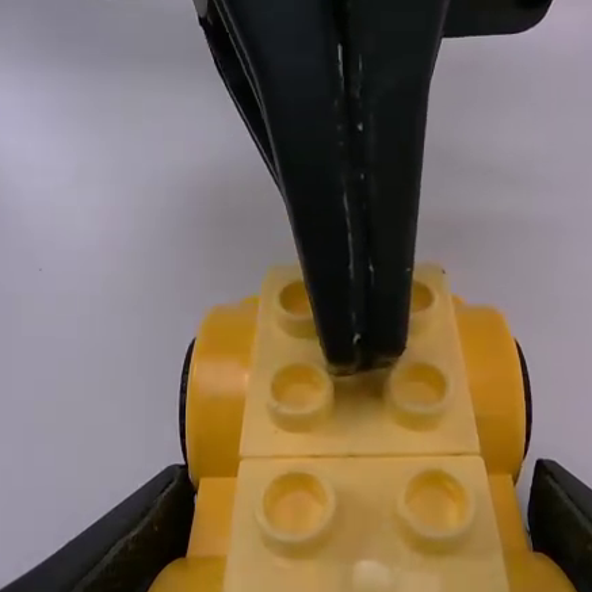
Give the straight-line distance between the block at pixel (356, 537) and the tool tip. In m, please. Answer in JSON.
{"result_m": 0.029}

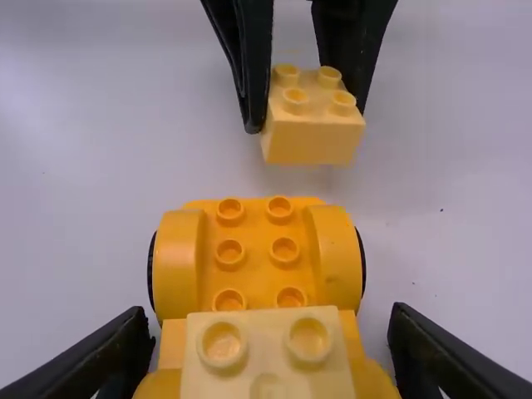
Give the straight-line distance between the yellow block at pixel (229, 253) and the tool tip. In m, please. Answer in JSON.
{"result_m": 0.023}

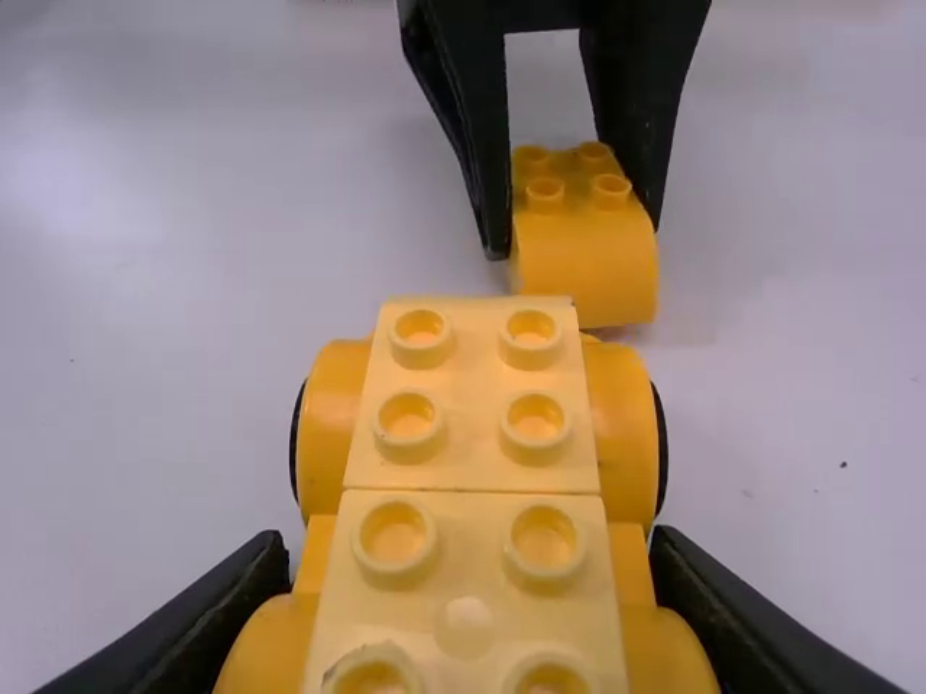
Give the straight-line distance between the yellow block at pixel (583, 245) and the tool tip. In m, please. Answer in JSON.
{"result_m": 0.075}

